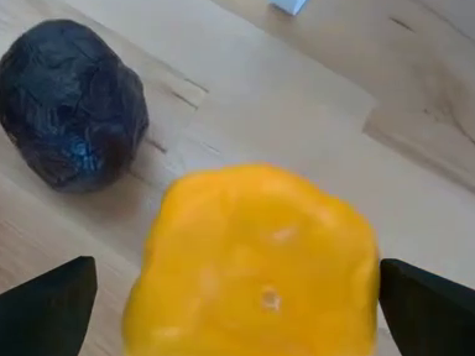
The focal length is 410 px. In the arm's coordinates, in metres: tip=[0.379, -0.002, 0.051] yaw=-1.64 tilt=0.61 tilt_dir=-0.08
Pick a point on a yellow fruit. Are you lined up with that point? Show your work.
Yellow fruit: pixel (256, 289)
Spot straight below the gripper: (240, 275)
Error right in the picture ~ 0.003 m
Error up in the picture ~ -0.004 m
Picture right, in the arm's axes = (cos(yaw), sin(yaw)) = (cos(-1.64), sin(-1.64)) = (-0.069, -0.998)
Picture up, in the arm's axes = (-sin(yaw), cos(yaw)) = (0.998, -0.069)
Move = error right * picture right + error up * picture up = 0.003 * (-0.069, -0.998) + (-0.004) * (0.998, -0.069) = (-0.004, -0.003) m
Target = tip + move = (0.379, -0.002) + (-0.004, -0.003) = (0.375, -0.005) m
Distance to move = sqrt((-0.004)**2 + (-0.003)**2) = 0.005 m
Lined up (within 0.02 m)? 0.005 < 0.02, so yes
